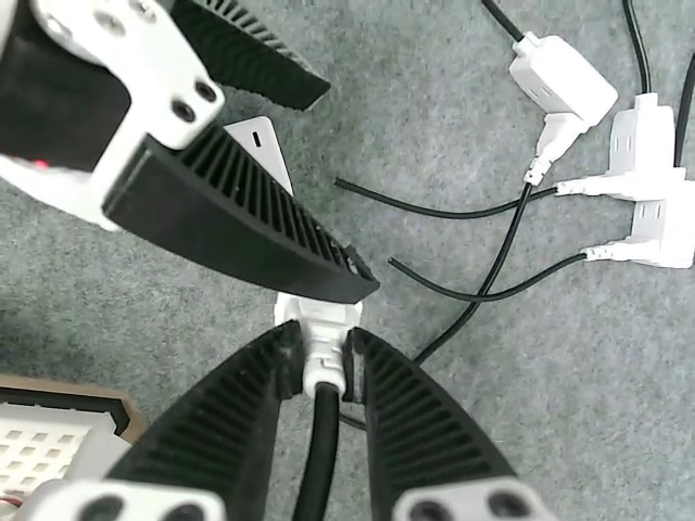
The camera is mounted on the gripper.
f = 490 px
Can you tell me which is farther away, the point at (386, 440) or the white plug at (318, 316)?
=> the white plug at (318, 316)
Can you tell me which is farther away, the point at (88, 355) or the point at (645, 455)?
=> the point at (645, 455)
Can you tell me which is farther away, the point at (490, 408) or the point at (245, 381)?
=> the point at (490, 408)
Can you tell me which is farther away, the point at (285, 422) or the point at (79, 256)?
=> the point at (285, 422)
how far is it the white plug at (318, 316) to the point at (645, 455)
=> about 12.3 in
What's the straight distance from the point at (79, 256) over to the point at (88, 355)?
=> about 1.9 in
